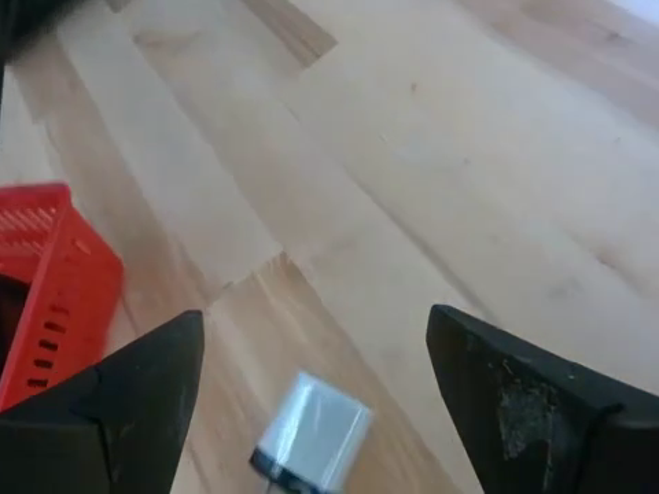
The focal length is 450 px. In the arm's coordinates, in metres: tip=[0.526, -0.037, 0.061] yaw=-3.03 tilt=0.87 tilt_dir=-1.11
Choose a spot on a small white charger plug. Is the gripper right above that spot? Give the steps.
Small white charger plug: at (312, 428)
Where the gripper would land: (375, 374)
Gap right in the picture ≈ -0.016 m
Gap up in the picture ≈ -0.020 m
Picture right, in the arm's axes = (cos(yaw), sin(yaw)) = (cos(-3.03), sin(-3.03)) = (-0.994, -0.111)
Picture up, in the arm's axes = (-sin(yaw), cos(yaw)) = (0.111, -0.994)
Move = gap right × picture right + gap up × picture up = -0.016 × (-0.994, -0.111) + (-0.020) × (0.111, -0.994) = (0.014, 0.022) m
Goal = tip + move = (0.526, -0.037) + (0.014, 0.022) = (0.540, -0.015) m
Length of the move = √(0.014² + 0.022²) = 0.026 m
Lined up (within 0.02 m)? 0.026 ≥ 0.02, so no
